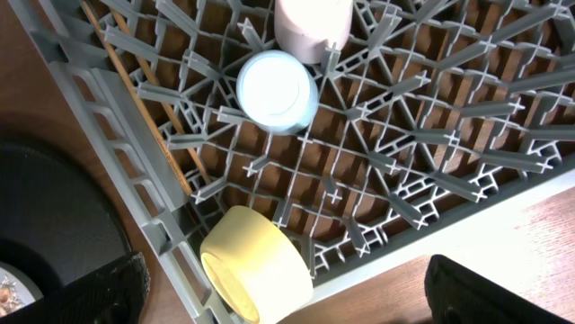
Seen from the camera, which is farther off, the bowl at (256,261) or the rack at (421,136)?
The rack.
Of the surface at (262,100) and the surface at (411,57), which one is farther from the camera?
The surface at (411,57).
What is the distance between the bowl at (256,261) and the rack at (421,136), measured point to point, in m? No need to be exact.
About 0.20 m.
How much deeper does the surface at (163,298) sit in the image than the surface at (521,310), in m? No need to be exact.
About 0.31 m.
Check: the surface at (500,256) nearer than 0.2 m to camera? Return a boolean.
False
Estimate depth: the surface at (155,18). Use m. No need to be exact.
About 0.31 m.
